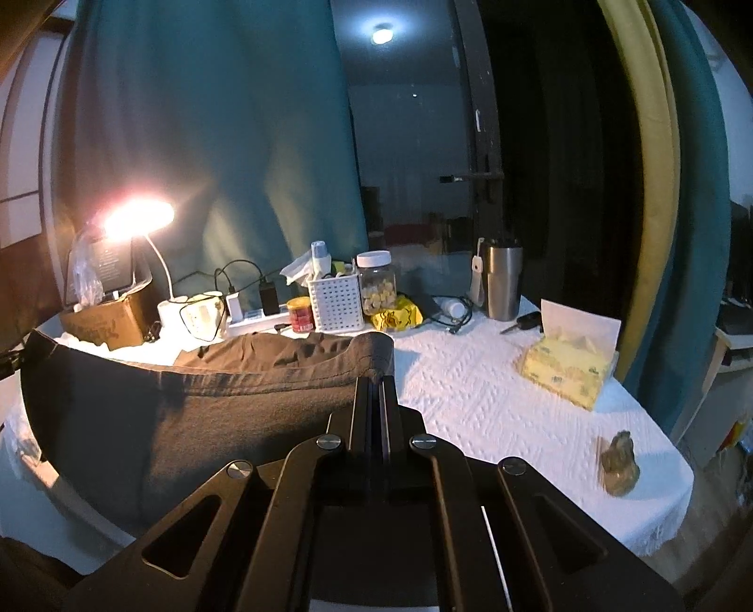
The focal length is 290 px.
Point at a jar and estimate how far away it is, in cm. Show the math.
Position in the image: (377, 283)
Opposite edges: (373, 251), (381, 311)
Apparent size = √((381 - 373)² + (311 - 251)²) = 61 px
Real size ≈ 11.5 cm
Depth = focal length × real size / apparent size = 290 × 11.5 / 61 = 54.7 cm
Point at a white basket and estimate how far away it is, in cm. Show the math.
Position in the image: (335, 298)
Opposite edges: (312, 309), (360, 301)
Apparent size = √((360 - 312)² + (309 - 301)²) = 49 px
Real size ≈ 9.4 cm
Depth = focal length × real size / apparent size = 290 × 9.4 / 49 = 55.6 cm
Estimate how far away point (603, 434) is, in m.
0.240
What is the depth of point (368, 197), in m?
0.638
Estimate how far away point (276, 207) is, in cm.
54.6
